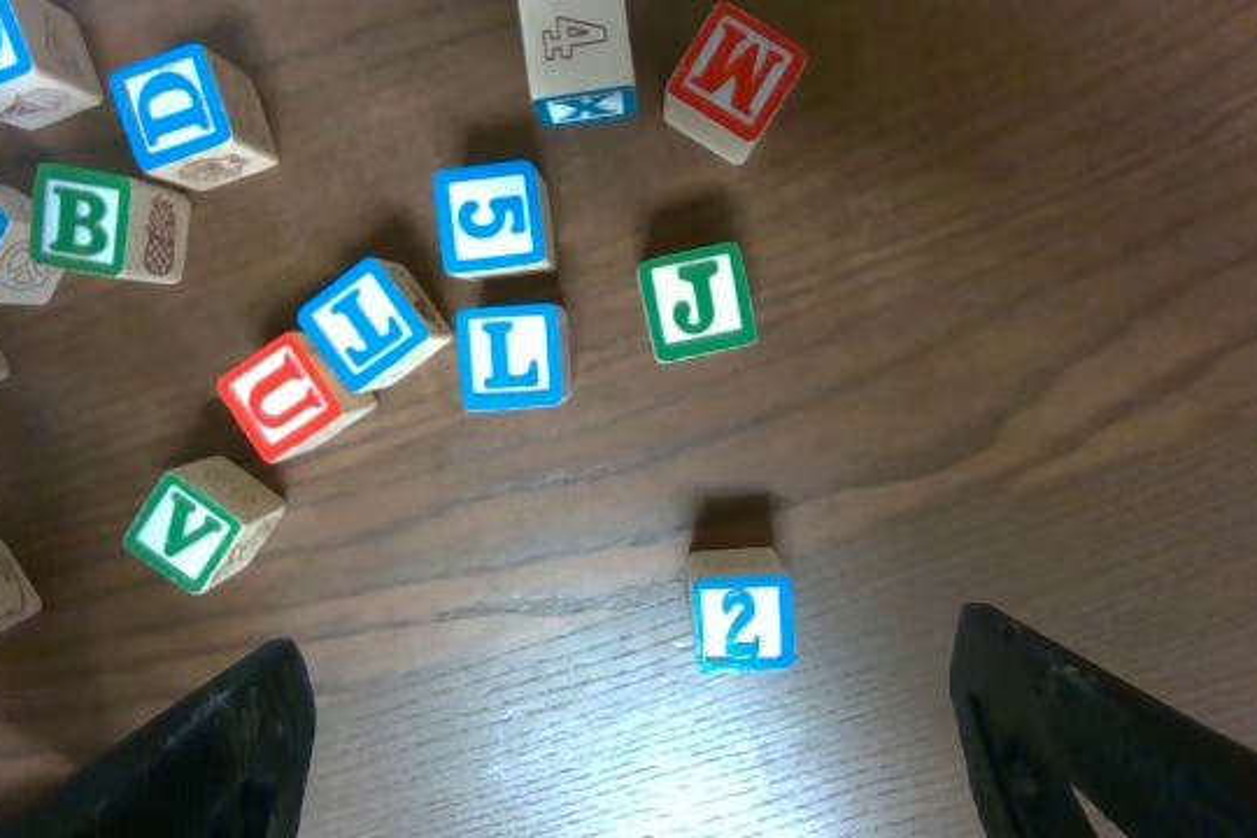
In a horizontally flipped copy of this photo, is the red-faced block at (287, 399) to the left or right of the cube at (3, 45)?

left

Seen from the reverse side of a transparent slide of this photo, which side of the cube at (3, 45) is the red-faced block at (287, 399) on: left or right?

left

